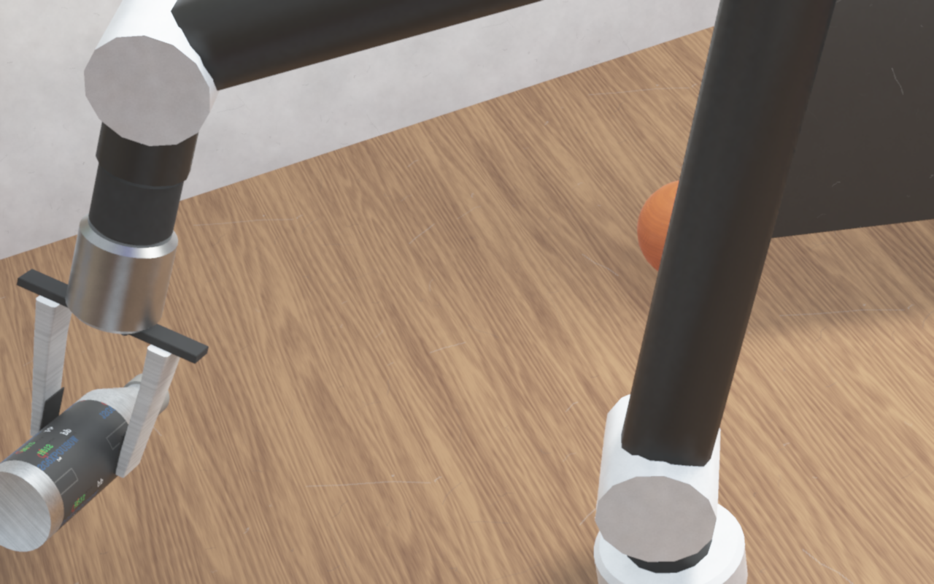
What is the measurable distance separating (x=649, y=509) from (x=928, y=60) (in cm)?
35.2

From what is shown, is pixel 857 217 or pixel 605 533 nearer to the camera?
pixel 605 533

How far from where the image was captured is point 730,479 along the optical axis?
1.25m

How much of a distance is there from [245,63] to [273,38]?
2.7 centimetres

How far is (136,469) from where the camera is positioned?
1359 millimetres

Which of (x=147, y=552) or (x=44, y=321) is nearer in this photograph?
(x=44, y=321)

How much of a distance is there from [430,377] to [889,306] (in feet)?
1.13

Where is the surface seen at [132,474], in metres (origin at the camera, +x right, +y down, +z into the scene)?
(-0.245, 0.134, 1.355)

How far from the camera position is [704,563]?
1.15m

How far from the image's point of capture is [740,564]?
1.15m

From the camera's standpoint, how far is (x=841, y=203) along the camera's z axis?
126.7cm

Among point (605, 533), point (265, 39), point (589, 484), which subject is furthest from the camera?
point (589, 484)

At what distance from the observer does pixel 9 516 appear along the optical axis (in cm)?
111.1

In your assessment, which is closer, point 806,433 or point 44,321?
point 44,321

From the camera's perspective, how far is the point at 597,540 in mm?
1180

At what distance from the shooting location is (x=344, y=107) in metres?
1.92

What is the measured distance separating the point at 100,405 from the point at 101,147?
0.635 ft

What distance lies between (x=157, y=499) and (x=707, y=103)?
56.9 centimetres

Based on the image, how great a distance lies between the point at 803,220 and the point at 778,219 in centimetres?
1.7

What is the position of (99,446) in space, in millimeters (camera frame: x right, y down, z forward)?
(-229, 96, 1155)

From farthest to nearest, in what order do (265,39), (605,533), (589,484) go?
(589,484)
(605,533)
(265,39)

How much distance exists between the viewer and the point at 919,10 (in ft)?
3.86

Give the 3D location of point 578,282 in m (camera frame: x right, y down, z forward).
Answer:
(0.087, -0.007, 1.453)
